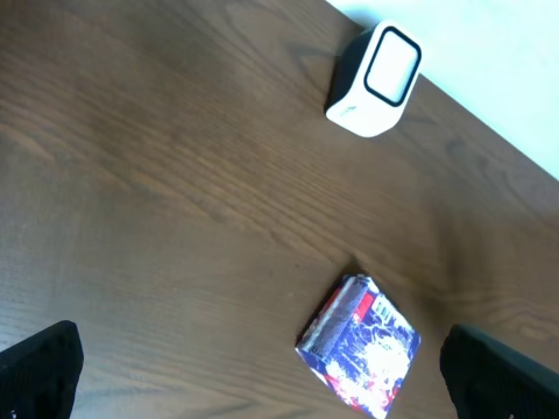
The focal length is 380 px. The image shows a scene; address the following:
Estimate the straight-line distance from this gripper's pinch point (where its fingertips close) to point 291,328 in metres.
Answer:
0.39

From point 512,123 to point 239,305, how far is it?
61.4cm

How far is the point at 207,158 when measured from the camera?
0.42m

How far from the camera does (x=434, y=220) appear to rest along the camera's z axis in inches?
24.69

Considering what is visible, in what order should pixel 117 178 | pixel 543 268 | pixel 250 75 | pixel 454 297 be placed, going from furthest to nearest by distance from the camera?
pixel 543 268, pixel 454 297, pixel 250 75, pixel 117 178

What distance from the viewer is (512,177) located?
0.77 m

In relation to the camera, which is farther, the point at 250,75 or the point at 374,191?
the point at 374,191

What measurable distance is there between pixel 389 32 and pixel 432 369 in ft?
1.62

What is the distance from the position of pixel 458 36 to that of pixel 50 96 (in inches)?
21.05

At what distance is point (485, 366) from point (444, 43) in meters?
0.60

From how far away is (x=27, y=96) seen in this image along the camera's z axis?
0.33 metres

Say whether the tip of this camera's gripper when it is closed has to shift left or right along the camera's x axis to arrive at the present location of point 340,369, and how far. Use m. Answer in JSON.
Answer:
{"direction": "right", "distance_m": 0.074}

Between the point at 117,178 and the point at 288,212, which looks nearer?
the point at 117,178

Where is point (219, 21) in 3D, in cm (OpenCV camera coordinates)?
(-7.2, -22.4, 44.5)

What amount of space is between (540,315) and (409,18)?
2.094 ft

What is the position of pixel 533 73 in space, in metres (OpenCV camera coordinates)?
(0.382, -0.204, 0.586)

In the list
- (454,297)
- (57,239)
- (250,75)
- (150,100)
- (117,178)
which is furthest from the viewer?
(454,297)

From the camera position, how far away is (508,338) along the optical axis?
713 millimetres

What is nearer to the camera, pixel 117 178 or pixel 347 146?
pixel 117 178

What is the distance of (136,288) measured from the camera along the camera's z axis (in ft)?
1.22

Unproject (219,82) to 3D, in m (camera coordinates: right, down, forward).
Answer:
(-0.071, -0.149, 0.439)

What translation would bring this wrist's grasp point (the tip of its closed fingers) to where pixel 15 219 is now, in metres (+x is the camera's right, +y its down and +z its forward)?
(-0.228, -0.025, 0.225)

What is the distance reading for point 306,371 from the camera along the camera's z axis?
1.547 ft

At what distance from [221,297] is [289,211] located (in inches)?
5.33

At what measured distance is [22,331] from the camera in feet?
1.04

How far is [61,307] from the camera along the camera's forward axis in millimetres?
334

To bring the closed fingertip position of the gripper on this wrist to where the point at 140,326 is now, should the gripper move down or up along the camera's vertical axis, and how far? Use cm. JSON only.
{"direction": "down", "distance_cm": 8.3}
